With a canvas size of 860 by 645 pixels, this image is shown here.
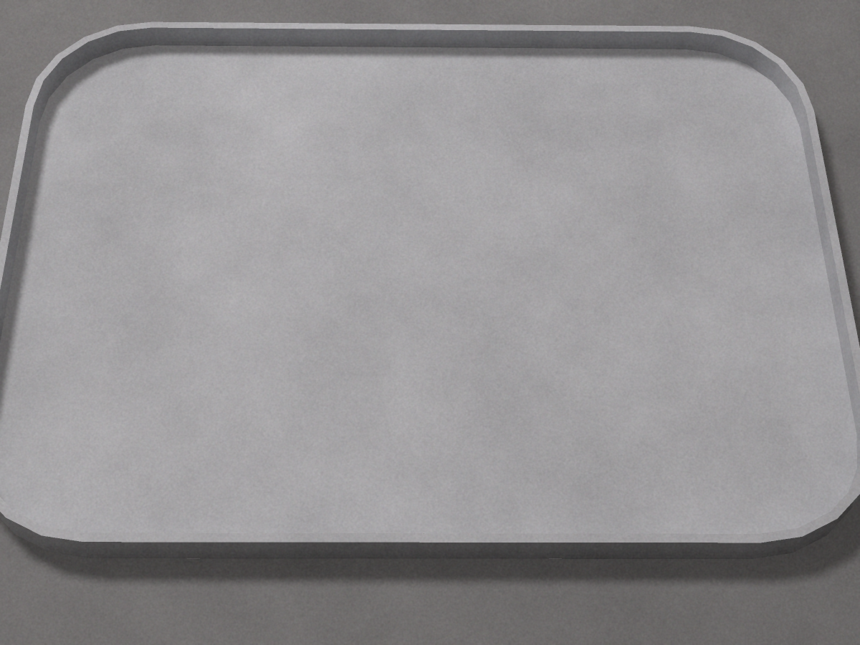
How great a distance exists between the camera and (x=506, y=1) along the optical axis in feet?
1.87

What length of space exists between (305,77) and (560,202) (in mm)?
110

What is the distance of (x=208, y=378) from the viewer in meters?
0.47

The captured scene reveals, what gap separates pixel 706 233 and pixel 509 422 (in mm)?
105

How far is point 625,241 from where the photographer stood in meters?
0.51

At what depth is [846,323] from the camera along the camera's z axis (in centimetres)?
47.8

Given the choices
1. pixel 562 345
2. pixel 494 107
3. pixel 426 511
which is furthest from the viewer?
pixel 494 107

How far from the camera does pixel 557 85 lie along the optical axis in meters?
0.54

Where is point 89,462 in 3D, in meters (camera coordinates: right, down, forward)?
(-0.108, 0.045, 0.457)

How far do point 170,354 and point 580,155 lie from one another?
0.17 metres

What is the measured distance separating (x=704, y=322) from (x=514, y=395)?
0.236 feet

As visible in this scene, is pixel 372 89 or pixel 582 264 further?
pixel 372 89

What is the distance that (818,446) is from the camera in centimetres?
46.5

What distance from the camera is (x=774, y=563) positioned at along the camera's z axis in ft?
1.46

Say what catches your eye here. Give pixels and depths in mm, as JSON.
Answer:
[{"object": "tray", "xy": [423, 297], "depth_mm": 492}]

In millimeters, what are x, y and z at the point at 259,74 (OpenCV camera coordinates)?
(-65, -94, 545)

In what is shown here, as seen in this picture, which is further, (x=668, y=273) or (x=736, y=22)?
(x=736, y=22)

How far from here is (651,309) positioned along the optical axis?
1.612 feet
